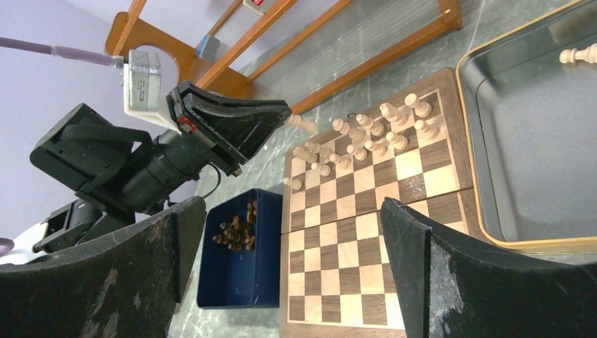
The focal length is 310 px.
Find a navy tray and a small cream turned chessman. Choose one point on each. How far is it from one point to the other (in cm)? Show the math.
Navy tray: pixel (239, 274), depth ≈ 56.8 cm
Small cream turned chessman: pixel (422, 107), depth ≈ 33.5 cm
Offset in the image plane ≈ 36.5 cm
Depth offset = 56.8 - 33.5 = 23.3 cm
Straight-line distance = √(offset in the image plane² + depth offset²) = √(36.5² + 23.3²) = 43.3 cm
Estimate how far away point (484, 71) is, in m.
0.309
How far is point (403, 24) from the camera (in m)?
0.429
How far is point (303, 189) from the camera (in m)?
0.465
